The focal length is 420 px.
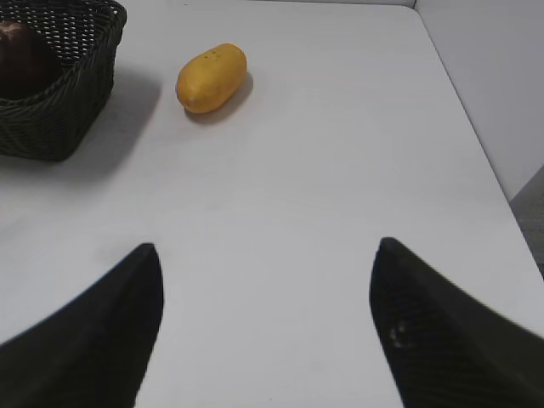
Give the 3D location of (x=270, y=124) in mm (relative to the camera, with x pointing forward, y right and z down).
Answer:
(490, -4, -75)

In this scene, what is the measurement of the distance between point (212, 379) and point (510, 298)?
10.20 inches

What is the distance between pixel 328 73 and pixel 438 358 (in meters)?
0.518

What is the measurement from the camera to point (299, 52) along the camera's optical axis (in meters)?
0.594

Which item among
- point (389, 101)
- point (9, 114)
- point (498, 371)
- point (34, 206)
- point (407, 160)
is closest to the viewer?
point (498, 371)

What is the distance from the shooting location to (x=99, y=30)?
499 mm

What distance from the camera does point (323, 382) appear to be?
31.0cm

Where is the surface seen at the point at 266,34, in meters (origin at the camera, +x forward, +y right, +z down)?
(0.621, -0.011, -0.229)

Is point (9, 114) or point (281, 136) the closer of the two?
point (9, 114)

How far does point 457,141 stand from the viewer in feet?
1.602

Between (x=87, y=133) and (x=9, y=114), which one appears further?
(x=87, y=133)

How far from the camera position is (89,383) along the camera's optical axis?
73mm

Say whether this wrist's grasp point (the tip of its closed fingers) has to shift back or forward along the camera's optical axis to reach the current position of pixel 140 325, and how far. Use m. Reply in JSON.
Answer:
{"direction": "back", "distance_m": 0.020}

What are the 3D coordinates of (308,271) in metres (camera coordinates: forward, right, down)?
(0.368, 0.030, 0.073)

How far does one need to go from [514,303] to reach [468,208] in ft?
0.335

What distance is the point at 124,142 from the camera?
18.11 inches

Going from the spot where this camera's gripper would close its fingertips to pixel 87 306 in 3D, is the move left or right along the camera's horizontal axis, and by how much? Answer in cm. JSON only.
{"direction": "left", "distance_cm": 3.6}

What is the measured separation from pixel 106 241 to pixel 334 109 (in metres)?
0.301

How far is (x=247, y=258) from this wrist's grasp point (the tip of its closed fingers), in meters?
0.256

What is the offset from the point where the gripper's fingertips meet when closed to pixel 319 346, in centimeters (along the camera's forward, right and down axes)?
(20.6, 3.6, 9.8)

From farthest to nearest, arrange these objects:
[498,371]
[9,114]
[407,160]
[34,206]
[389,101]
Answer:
[389,101], [407,160], [34,206], [9,114], [498,371]

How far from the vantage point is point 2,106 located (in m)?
0.353

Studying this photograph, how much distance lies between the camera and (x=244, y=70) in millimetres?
536

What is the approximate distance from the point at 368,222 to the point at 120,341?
341mm

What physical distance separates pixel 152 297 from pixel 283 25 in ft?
1.963

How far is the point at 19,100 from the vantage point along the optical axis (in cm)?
35.9

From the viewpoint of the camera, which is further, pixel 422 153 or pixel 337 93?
pixel 337 93
